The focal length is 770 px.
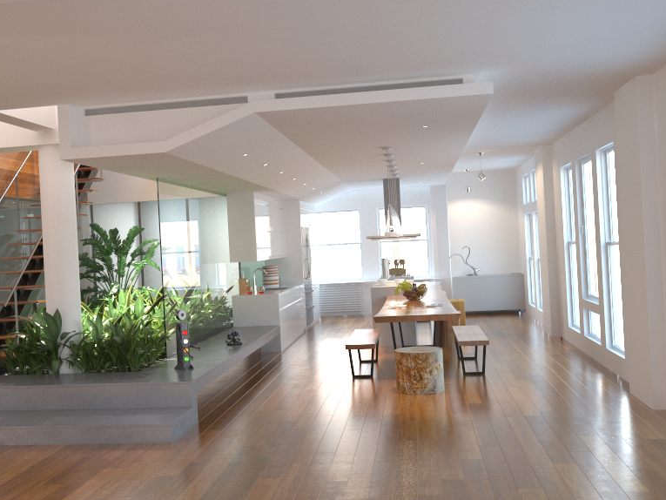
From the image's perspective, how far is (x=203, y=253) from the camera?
31.5 ft

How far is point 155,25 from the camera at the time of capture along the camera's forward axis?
412 centimetres

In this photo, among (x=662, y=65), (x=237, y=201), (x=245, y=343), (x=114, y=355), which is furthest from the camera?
(x=237, y=201)

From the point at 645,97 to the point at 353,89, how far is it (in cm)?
239

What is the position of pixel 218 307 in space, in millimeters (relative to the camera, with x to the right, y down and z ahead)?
(-1524, 755, 10179)

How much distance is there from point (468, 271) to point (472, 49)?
10.2 meters

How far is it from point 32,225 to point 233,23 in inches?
277

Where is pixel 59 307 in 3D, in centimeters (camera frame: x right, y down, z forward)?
(-263, 56, 732)

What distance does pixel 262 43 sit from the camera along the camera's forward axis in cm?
462

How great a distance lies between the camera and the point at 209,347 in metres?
8.71

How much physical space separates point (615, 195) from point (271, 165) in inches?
145

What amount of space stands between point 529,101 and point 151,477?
4730 millimetres

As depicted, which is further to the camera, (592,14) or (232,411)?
(232,411)

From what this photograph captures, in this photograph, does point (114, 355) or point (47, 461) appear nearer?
point (47, 461)

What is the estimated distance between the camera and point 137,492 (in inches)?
187

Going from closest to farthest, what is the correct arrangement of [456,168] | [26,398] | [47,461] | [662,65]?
[47,461] → [662,65] → [26,398] → [456,168]

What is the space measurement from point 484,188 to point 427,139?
7043 mm

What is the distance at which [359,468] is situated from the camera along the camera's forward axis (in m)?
5.09

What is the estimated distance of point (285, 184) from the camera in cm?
1065

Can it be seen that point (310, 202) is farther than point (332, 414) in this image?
Yes

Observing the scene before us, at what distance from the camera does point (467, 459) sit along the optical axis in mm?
5193

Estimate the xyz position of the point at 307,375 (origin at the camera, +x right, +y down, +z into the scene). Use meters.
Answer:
(-0.29, 1.42, 8.74)

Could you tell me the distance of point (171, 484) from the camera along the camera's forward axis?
4.89 meters
